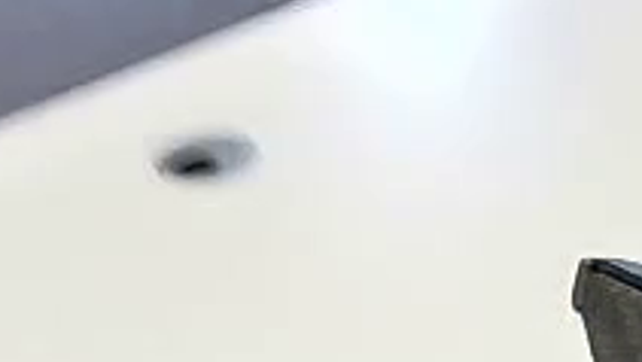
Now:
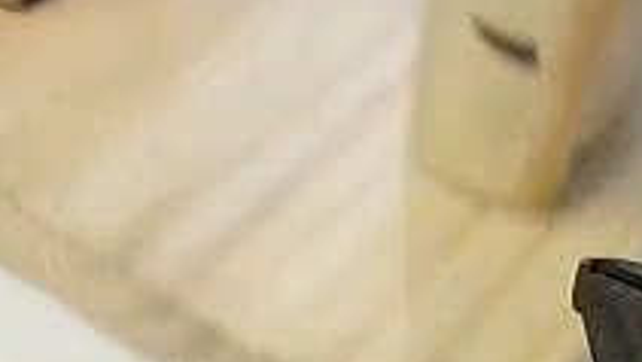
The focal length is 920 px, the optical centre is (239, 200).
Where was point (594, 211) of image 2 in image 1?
out of view
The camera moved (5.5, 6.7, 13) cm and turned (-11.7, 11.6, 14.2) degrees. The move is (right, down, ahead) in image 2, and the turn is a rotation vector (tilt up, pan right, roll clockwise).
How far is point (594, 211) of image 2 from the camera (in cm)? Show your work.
In image 1: out of view, so can't triangulate
Estimated depth: about 13.3 cm
